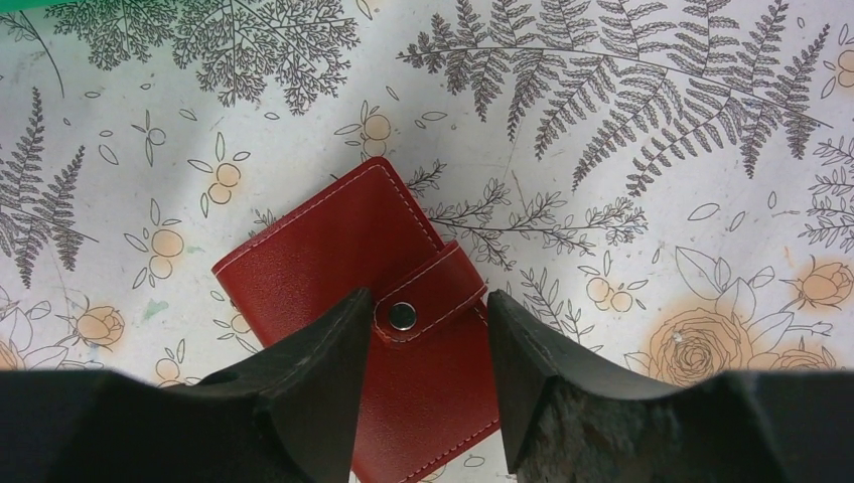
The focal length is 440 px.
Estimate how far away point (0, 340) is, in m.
0.175
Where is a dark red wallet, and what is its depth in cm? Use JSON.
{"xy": [357, 238], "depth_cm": 14.8}
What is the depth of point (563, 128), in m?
0.164
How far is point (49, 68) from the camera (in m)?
0.167
